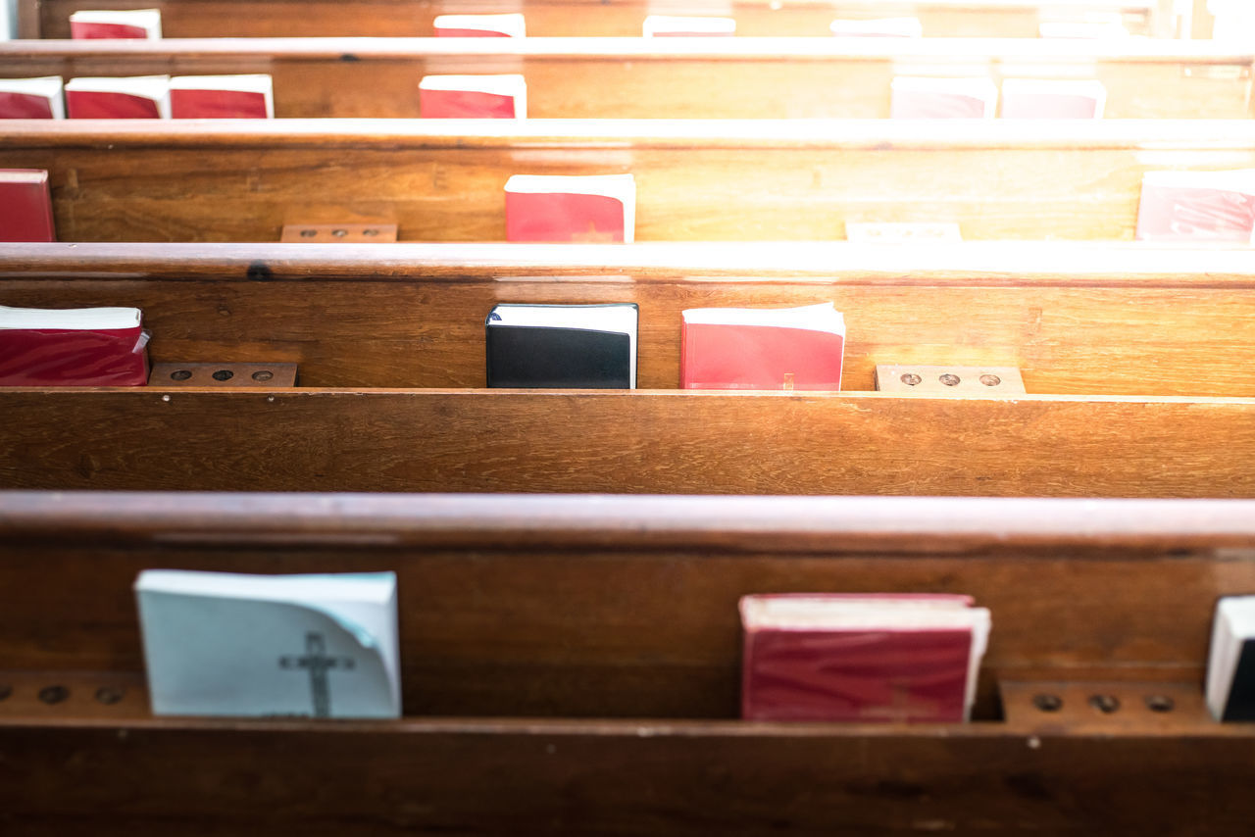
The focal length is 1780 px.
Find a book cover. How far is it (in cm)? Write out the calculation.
Position in the image: (272, 643)
Opposite edges: (143, 635), (399, 653)
Size in pixels = √((399 − 143)² + (653 − 635)²) = 257 px
Actual size ≈ 21.5 cm
Depth = focal length × actual size / size in pixels = 1780 × 21.5 / 257 = 148.9 cm
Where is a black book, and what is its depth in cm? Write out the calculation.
Position in the image: (563, 347)
Opposite edges: (487, 347), (635, 347)
Size in pixels = 635 − 487 = 148 px
Actual size ≈ 16.9 cm
Depth = focal length × actual size / size in pixels = 1780 × 16.9 / 148 = 203.3 cm
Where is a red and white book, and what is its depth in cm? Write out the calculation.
Position in the image: (861, 657)
Opposite edges: (743, 659), (981, 657)
Size in pixels = √((981 − 743)² + (659 − 657)²) = 238 px
Actual size ≈ 20.3 cm
Depth = focal length × actual size / size in pixels = 1780 × 20.3 / 238 = 151.8 cm
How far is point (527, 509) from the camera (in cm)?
151.4
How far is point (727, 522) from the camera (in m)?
1.503
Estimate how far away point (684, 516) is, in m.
1.505
